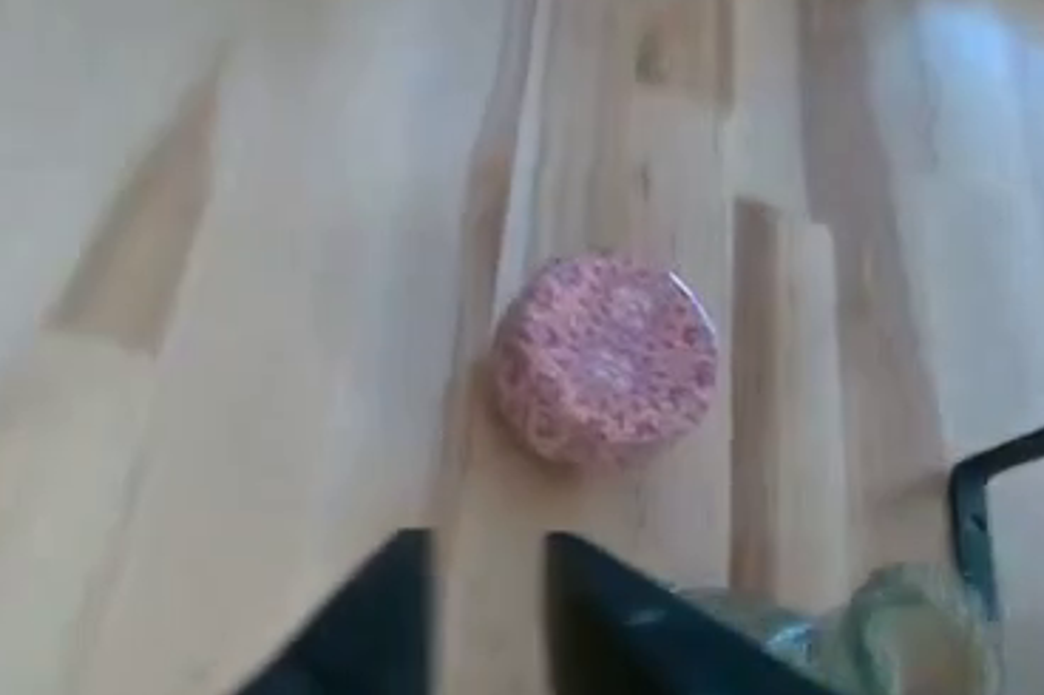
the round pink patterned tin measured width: 0.065 m.
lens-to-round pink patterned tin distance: 0.258 m.
